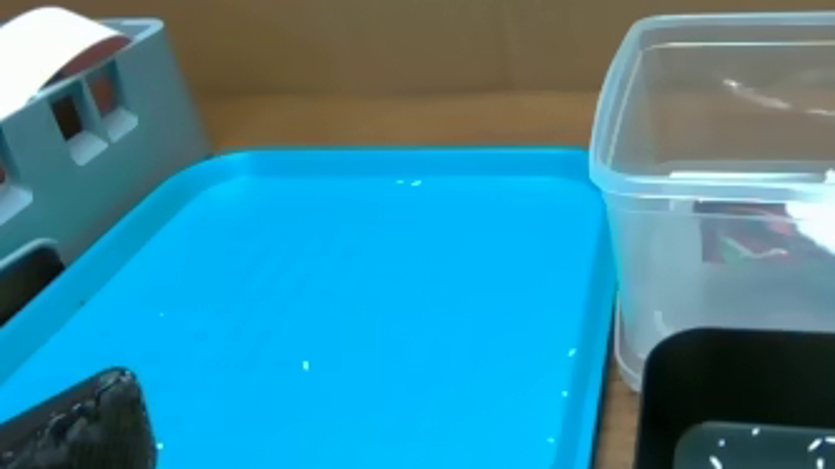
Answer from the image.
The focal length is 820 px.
Need the left-right offset of the black tray at pixel (768, 392) wrt the fingertips.
right by 0.090 metres

How far must the jaws travel forward to reach the level of the black tray at pixel (768, 392)?
0.173 metres

